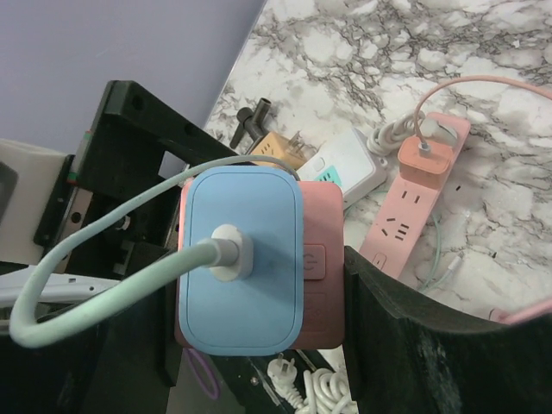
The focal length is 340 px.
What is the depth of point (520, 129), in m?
0.32
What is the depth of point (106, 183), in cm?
18.3
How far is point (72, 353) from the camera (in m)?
0.06
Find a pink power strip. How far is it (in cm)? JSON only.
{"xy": [415, 191], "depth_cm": 32.9}
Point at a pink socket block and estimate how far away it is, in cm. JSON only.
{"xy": [323, 329], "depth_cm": 11.0}
